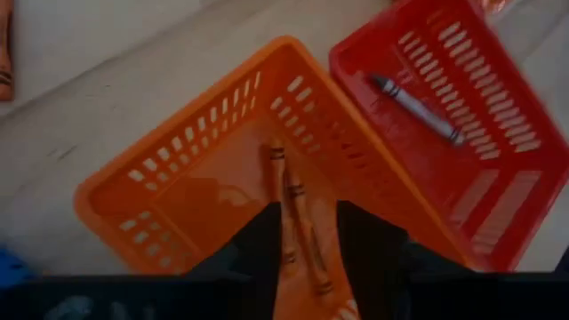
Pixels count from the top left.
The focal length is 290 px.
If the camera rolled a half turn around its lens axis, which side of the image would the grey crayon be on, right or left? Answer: left
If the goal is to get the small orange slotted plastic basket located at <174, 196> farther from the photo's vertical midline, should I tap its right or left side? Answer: right
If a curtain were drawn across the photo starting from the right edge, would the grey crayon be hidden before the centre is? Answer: yes
